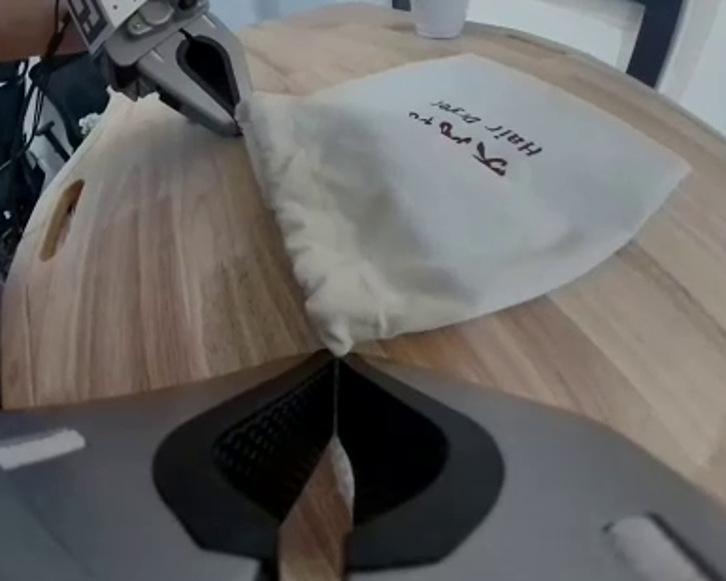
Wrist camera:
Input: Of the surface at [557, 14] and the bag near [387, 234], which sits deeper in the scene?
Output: The surface at [557, 14].
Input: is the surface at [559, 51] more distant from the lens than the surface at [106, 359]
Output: Yes.
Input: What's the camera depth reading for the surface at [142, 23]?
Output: About 11.8 cm.
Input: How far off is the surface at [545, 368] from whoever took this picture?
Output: About 10.9 cm.
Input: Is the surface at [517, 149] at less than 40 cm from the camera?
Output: Yes.
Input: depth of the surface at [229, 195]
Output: About 17.3 cm.
